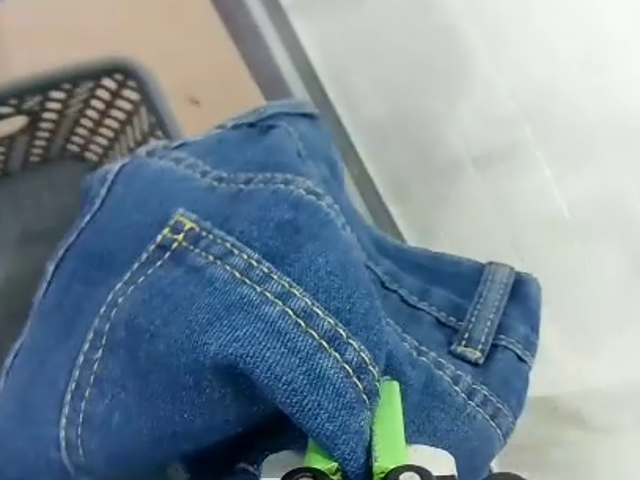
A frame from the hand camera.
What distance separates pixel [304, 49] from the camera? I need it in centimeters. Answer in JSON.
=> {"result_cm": 174.4}
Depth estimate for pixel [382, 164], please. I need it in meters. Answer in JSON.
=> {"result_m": 1.704}
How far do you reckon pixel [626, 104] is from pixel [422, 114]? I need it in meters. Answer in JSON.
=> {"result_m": 0.573}
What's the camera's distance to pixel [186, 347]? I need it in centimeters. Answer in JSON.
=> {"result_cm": 13.1}
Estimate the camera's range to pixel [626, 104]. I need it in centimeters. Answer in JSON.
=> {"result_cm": 115.9}
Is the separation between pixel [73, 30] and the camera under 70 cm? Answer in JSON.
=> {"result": true}
